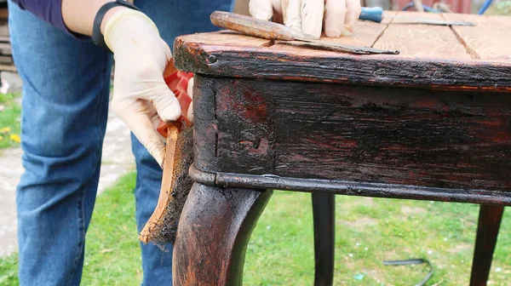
Tell me the distance between the spot at <384, 67> and the white rubber glove located at <141, 78>. Roughly is fine. Reply in plain English. Answer: Around 32 centimetres.
Work out how far the spot at <116, 9> is from the spot at <148, 53>. Roughly is fine. Reply in plain English. Answer: roughly 9 centimetres
How far into the scene is the white rubber glove located at <141, 78>, counting from the camera? Roughly is fine. Reply in plain English. Answer: Around 95 centimetres.
